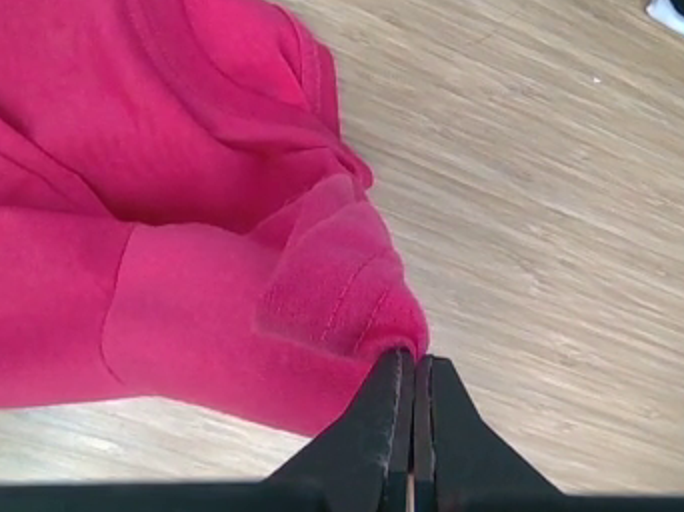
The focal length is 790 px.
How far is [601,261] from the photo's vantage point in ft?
1.297

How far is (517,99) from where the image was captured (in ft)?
1.258

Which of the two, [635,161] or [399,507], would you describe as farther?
[635,161]

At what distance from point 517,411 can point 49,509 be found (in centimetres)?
37.8

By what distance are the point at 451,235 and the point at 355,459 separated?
0.298 meters

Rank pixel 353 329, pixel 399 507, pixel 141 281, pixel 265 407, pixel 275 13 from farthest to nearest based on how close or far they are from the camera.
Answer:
pixel 275 13, pixel 141 281, pixel 265 407, pixel 353 329, pixel 399 507

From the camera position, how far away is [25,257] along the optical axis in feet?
0.979

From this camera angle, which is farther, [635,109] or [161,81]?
[635,109]

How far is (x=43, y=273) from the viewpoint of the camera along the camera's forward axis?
297 millimetres

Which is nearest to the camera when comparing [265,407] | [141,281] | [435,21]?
[265,407]

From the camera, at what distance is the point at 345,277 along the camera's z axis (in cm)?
15.5

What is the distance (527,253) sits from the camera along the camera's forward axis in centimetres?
38.9

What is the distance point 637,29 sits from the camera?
391 mm

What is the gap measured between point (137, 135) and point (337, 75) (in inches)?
3.92

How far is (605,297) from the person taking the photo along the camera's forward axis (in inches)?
15.62

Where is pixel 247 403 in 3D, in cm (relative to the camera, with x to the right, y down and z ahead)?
(-2.8, 4.4, 24.0)

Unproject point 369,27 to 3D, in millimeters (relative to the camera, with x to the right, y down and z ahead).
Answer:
(13, -107, 371)

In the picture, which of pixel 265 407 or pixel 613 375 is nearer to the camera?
pixel 265 407

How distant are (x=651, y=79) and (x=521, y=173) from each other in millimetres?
87

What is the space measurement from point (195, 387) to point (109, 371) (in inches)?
2.12

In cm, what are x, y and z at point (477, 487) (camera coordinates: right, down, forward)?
(1.4, 2.5, 8.1)

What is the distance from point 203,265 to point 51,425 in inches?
5.37

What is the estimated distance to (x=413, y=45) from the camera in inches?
14.75
